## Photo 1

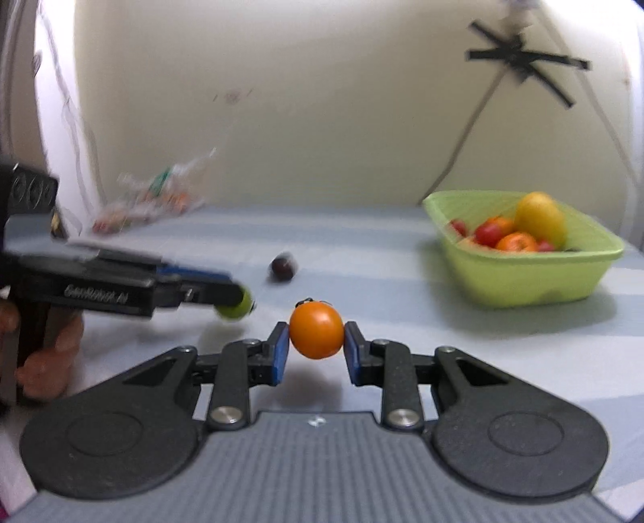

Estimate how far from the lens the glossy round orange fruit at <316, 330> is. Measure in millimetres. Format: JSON {"answer_mm": 133}
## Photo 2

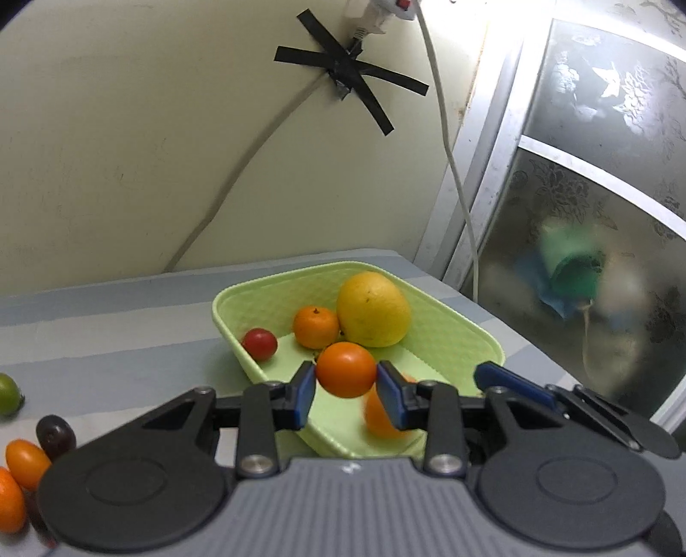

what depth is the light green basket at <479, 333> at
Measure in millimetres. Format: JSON {"answer_mm": 244}
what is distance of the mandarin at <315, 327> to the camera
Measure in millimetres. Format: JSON {"answer_mm": 243}
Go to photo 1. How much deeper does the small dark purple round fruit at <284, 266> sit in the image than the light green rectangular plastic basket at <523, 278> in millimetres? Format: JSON {"answer_mm": 105}
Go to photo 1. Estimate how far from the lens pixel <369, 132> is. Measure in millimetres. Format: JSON {"answer_mm": 442}
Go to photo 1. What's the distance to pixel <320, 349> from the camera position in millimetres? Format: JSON {"answer_mm": 132}
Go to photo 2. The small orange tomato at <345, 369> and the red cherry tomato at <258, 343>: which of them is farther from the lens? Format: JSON {"answer": "red cherry tomato"}
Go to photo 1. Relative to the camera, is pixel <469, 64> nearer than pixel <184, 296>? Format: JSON {"answer": false}
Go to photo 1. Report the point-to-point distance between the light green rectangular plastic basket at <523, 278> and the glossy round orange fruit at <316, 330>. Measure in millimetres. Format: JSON {"answer_mm": 146}
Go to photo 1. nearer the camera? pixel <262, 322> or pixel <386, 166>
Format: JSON {"answer": "pixel <262, 322>"}
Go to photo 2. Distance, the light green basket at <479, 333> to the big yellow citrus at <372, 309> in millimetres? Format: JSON {"answer_mm": 91}
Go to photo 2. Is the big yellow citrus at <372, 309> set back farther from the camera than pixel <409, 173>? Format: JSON {"answer": false}
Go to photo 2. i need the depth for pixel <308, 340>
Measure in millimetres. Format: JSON {"answer_mm": 246}
